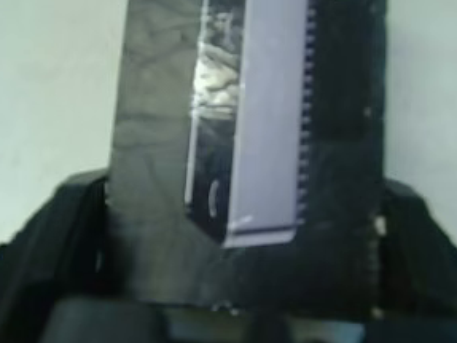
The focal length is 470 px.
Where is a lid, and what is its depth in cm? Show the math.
Location: (250, 63)
Edges: (121, 70), (385, 80)
Size in the image = sqrt((385 - 121)^2 + (80 - 70)^2) = 264 px
Physical size ≈ 5.8 cm
Depth = focal length * physical size / size in the image = 470 * 5.8 / 264 = 10.3 cm
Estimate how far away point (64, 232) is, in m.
0.087
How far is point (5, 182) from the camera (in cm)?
13.1
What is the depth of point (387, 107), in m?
0.146
